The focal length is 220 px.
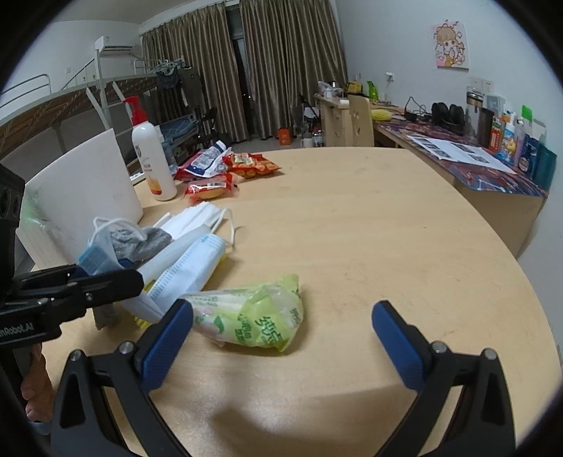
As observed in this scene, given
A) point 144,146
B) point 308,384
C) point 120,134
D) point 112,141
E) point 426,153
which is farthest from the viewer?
point 120,134

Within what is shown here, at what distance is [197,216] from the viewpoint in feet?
0.753

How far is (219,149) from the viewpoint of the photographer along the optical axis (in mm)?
391

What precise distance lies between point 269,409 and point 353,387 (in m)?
0.052

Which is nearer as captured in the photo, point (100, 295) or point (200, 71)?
point (100, 295)

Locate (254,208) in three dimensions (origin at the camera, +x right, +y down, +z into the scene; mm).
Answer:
(-34, -39, 267)

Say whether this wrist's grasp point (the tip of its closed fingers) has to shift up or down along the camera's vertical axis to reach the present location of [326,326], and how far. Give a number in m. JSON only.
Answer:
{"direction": "down", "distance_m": 0.024}

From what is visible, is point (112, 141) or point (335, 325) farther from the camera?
point (112, 141)

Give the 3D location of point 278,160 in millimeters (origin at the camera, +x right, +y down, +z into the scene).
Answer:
(-6, -151, 392)

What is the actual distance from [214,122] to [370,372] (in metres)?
3.182

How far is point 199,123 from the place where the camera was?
296.4 cm

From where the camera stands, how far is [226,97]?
2775 mm

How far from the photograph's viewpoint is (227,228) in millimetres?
241

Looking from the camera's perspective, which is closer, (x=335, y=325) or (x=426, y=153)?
(x=335, y=325)

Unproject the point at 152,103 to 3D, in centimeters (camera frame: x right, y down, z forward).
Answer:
(-225.7, -237.8, 270.4)

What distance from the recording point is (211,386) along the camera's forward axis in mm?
111

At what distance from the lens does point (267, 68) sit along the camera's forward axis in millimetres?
2425

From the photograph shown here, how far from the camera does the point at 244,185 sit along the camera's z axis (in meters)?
0.323

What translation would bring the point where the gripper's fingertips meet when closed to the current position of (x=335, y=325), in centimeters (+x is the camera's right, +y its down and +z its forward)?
(3.6, 2.3, 1.1)

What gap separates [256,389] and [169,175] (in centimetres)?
32.3

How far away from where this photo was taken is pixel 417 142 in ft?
1.493

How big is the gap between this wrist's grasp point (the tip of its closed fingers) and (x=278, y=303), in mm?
8

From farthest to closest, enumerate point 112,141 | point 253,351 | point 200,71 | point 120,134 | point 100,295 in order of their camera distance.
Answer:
point 200,71 > point 120,134 > point 112,141 > point 253,351 > point 100,295

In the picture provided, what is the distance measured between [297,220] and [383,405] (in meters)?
0.196

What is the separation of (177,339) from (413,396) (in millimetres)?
140

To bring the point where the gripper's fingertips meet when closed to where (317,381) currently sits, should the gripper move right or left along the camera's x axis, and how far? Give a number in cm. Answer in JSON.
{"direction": "right", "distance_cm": 2.0}
